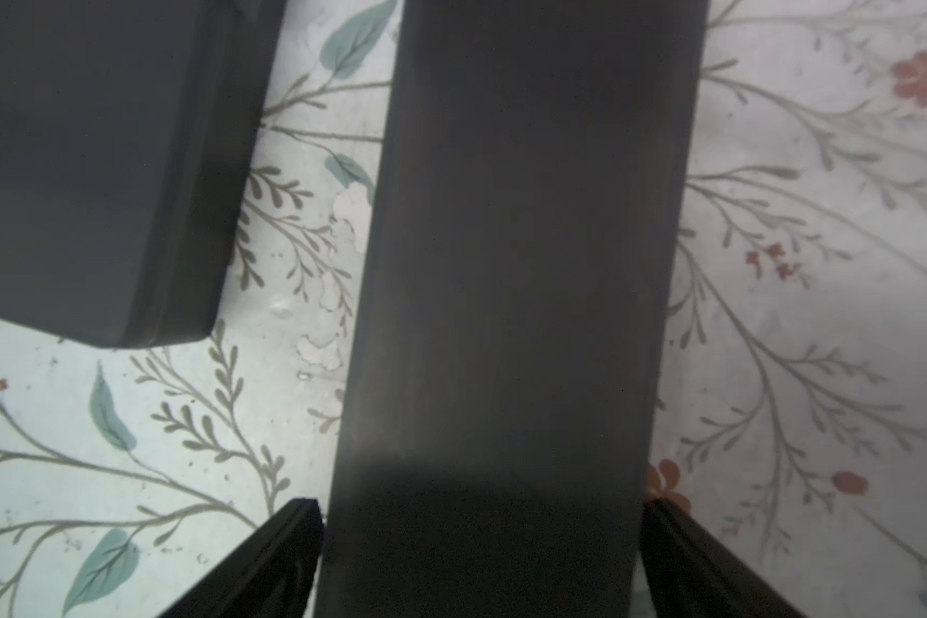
**lateral delta fingertips to the matte black slim pencil case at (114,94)
Reply in plain English.**
It comes to 0.096 m to the left.

**how far forward must the claw go to be level with the matte black slim pencil case
Reply in plain English.**
Around 0.045 m to go.

**Find the gripper-frame vertical offset from the pointing axis to the matte black slim pencil case. Reply in plain English.**
The matte black slim pencil case is 0.094 m up.

